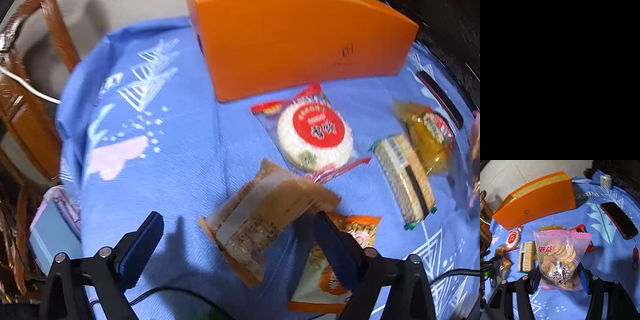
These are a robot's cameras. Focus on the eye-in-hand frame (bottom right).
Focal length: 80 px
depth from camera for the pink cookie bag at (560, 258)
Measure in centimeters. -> 9.2 cm
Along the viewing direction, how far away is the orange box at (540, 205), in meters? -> 0.228 m
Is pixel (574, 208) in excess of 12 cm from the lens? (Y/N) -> Y
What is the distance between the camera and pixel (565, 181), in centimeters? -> 16.1 cm
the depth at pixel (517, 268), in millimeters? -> 200 mm
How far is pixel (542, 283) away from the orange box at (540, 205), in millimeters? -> 225 mm
